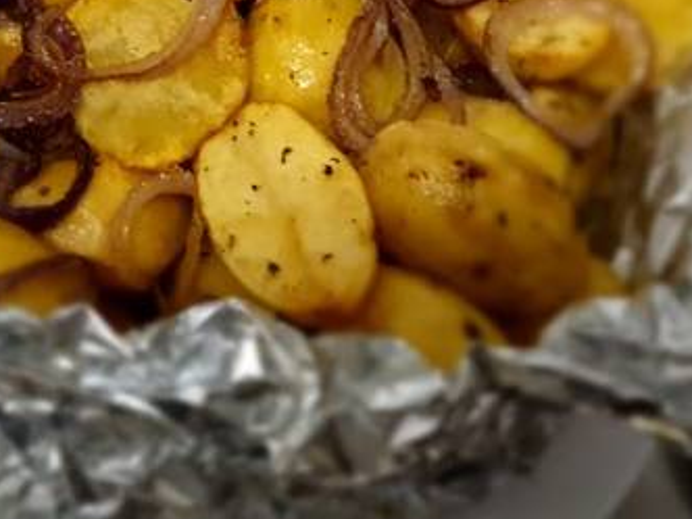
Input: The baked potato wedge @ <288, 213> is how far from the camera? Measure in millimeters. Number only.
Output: 447
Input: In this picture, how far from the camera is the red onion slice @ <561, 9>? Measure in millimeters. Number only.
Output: 473
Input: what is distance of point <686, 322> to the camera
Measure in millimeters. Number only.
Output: 425
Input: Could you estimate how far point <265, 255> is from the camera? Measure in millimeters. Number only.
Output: 445
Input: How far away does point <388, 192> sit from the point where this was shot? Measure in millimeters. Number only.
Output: 449
